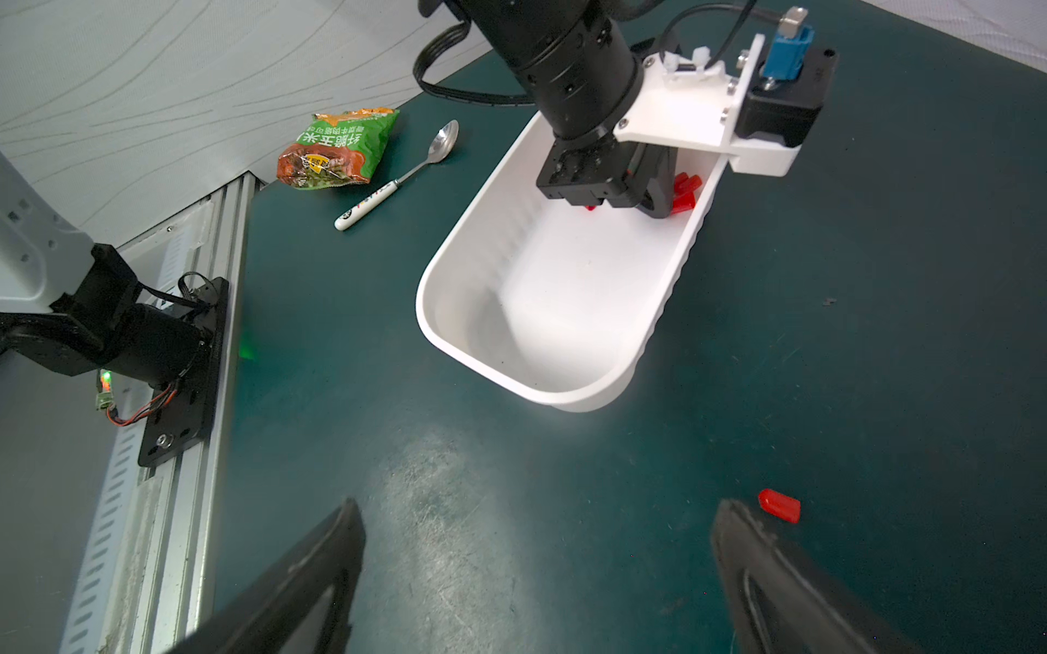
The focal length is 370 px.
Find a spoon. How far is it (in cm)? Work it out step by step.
Position in the image: (441, 146)
Edges: (342, 230), (458, 130)
Size in pixels = sqrt((458 - 342)^2 + (230 - 130)^2) = 153 px
Actual size: about 18.1 cm
Distance = focal length * actual size / size in pixels = 370 * 18.1 / 153 = 43.8 cm
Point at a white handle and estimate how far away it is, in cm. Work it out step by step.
Position in the image: (372, 200)
Edges: (336, 227), (397, 184)
Size in pixels = sqrt((397 - 336)^2 + (227 - 184)^2) = 75 px
Actual size: about 8.7 cm
Distance = focal length * actual size / size in pixels = 370 * 8.7 / 75 = 42.9 cm
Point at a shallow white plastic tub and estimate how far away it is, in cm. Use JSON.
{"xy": [547, 284], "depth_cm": 32.2}
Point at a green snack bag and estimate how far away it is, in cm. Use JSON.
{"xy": [336, 153], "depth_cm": 45.4}
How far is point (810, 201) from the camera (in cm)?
29.5
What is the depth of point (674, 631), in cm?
19.6
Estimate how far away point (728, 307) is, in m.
0.272
